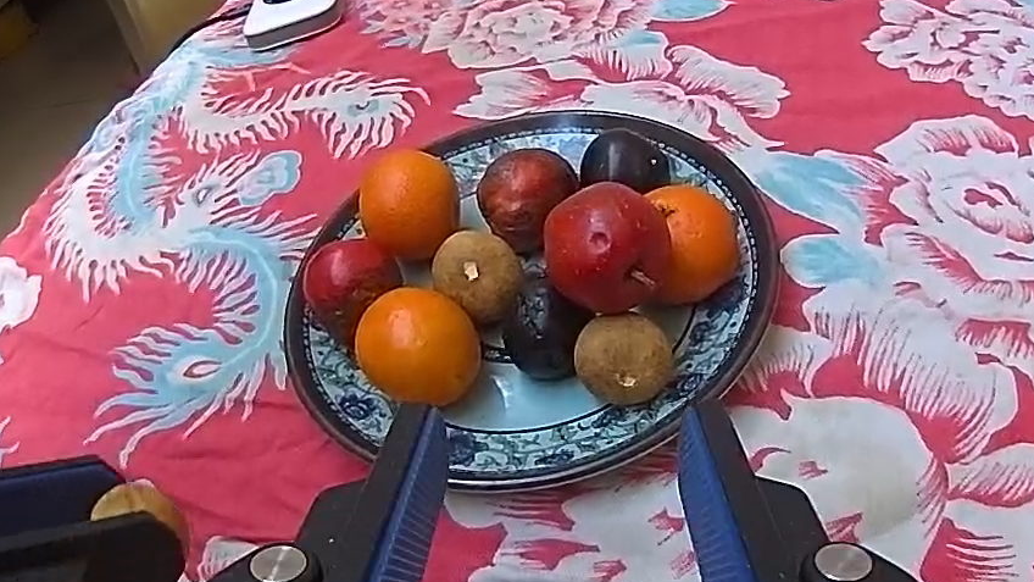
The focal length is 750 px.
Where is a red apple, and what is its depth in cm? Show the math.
Position in the image: (344, 275)
Opposite edges: (316, 317), (377, 246)
Size in pixels = sqrt((377 - 316)**2 + (317 - 246)**2) = 94 px
Actual size ~ 2.8 cm
Depth = focal length * actual size / size in pixels = 750 * 2.8 / 94 = 22.3 cm
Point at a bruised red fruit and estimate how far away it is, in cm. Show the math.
Position in the image: (609, 248)
Opposite edges: (551, 211), (658, 282)
Size in pixels = sqrt((658 - 551)**2 + (282 - 211)**2) = 128 px
Actual size ~ 3.1 cm
Depth = focal length * actual size / size in pixels = 750 * 3.1 / 128 = 18.2 cm
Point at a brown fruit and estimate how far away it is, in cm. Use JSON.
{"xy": [473, 270], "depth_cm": 20.5}
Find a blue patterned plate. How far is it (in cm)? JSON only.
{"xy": [520, 430], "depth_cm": 19.1}
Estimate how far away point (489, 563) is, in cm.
16.5
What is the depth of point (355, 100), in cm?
34.3
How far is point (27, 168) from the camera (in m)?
1.590
